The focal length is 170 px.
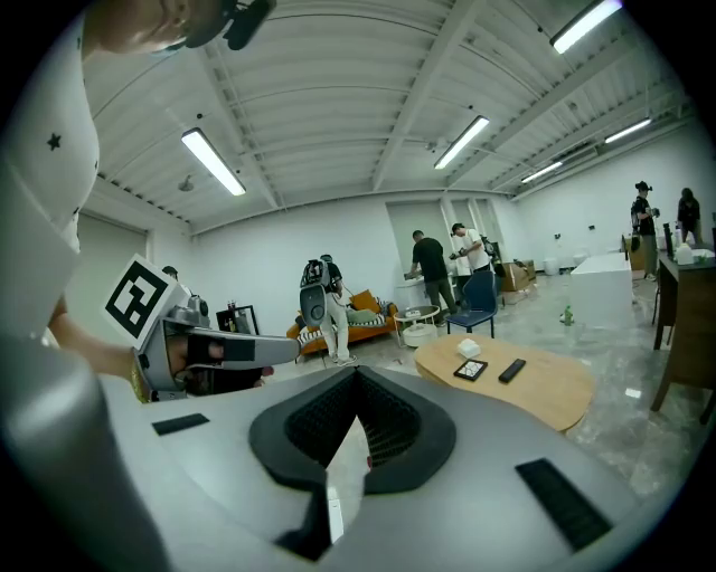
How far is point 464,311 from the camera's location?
161.2 centimetres

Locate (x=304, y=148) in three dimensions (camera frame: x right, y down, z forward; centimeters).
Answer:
(-72.6, -183.1, 186.1)

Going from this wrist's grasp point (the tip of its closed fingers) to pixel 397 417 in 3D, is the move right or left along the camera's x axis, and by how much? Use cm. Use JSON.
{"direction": "right", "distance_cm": 2.5}

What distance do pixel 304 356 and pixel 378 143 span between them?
3.45 metres

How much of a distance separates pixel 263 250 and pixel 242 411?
3.39 m

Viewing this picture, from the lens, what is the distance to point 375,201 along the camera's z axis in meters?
3.32

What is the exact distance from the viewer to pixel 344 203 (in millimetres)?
3211

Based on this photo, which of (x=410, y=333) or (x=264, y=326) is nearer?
(x=410, y=333)

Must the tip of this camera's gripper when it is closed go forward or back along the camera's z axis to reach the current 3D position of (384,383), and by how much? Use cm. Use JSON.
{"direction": "back", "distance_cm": 2.5}

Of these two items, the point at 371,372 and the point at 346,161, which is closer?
the point at 371,372

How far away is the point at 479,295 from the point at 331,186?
120.12 inches

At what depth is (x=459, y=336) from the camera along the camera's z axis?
1.06m

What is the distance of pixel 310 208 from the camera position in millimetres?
3097

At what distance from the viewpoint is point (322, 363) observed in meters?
2.11

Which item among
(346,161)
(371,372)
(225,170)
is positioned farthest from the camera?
(346,161)

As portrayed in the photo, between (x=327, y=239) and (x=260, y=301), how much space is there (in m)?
1.70

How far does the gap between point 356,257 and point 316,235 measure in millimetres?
879

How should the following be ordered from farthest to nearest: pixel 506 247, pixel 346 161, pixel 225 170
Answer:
pixel 506 247
pixel 346 161
pixel 225 170

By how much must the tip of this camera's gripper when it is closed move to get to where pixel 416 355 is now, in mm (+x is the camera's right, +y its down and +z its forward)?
(375, 411, 874)

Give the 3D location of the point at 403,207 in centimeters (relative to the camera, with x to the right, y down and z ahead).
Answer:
(101.2, -170.5, 353.6)

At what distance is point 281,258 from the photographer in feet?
9.62

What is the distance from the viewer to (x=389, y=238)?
330.4 centimetres

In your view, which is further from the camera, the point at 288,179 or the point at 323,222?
the point at 323,222

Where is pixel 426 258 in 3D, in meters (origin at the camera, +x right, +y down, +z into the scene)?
(1.054, -0.371, 2.470)

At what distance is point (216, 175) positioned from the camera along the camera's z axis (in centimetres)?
135.8

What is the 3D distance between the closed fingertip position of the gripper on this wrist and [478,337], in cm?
120.0

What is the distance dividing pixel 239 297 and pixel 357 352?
2.35 metres
